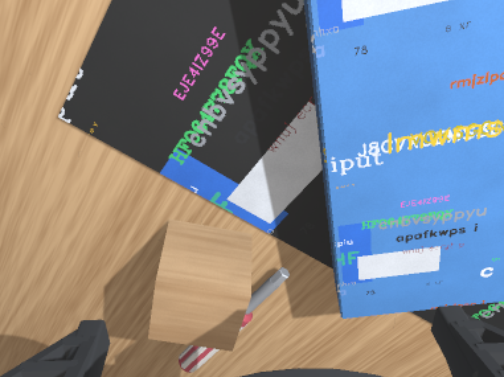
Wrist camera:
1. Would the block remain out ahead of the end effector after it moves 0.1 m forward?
No.
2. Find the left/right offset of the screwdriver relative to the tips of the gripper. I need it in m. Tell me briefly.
Looks like 0.032 m left.
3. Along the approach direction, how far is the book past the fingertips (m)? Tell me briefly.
0.077 m from the fingertips.
